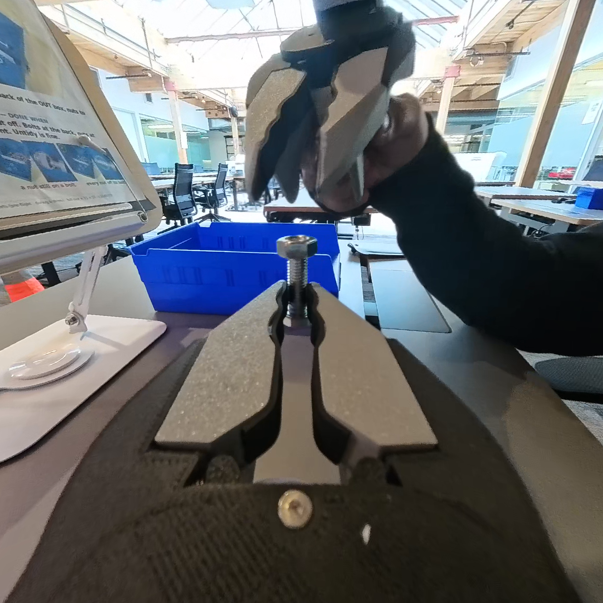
depth of the spot at column 211, row 415
Give it in mm.
Answer: 69 millimetres
What's the camera depth reading for the spot at column 359, row 541? Give it in mm.
Answer: 45 millimetres
Would the spot at column 509, row 418 be more than 510 millimetres from the camera in this shot? (yes/no)
Answer: no
For this image, determine the depth of the spot at column 599, row 26. Give it in mm.
Answer: 3729 millimetres
distance from camera to the spot at column 317, row 126? Give it in mm.
Answer: 197 millimetres
What is the depth value of the spot at column 480, row 417? Give it in mm.
Answer: 252 millimetres
